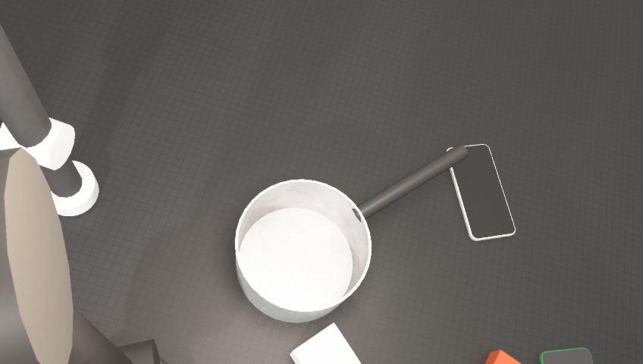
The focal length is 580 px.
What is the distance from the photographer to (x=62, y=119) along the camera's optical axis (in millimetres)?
838

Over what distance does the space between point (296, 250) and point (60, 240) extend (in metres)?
0.56

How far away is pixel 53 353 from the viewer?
0.708 ft

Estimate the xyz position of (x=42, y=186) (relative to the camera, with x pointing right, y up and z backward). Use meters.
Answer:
(-0.117, -0.002, -0.245)

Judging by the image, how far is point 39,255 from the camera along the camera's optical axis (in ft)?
0.72

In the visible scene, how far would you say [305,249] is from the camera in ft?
2.67

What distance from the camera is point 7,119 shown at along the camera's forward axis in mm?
571

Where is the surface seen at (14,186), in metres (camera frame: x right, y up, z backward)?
(-0.107, -0.001, -0.203)

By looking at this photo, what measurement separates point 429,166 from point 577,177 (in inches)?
12.36

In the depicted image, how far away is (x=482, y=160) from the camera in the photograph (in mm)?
909

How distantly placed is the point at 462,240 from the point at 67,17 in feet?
2.28

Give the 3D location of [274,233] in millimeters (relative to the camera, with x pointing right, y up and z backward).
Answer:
(-66, -73, -816)

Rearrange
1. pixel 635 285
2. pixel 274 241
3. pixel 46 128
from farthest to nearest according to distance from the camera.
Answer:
pixel 635 285, pixel 274 241, pixel 46 128

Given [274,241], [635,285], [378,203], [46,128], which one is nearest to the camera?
[46,128]

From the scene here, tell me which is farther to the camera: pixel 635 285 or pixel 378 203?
pixel 635 285

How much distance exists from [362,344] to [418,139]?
32.9 cm

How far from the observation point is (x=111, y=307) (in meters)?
0.75

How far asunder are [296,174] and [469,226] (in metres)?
0.27

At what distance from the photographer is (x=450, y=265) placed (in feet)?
2.76

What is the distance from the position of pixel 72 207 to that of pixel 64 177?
0.06 meters

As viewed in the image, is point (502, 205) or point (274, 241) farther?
point (502, 205)

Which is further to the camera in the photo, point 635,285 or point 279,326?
point 635,285

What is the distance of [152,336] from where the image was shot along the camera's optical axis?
2.437 ft
